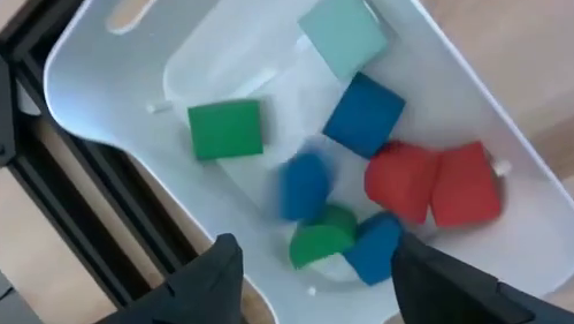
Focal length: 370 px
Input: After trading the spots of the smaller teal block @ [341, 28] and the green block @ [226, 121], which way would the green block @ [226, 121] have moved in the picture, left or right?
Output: Right.
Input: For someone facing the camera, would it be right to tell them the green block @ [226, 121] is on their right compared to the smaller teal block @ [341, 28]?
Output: Yes.
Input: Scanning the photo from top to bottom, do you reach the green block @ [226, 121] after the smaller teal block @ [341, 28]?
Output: Yes.
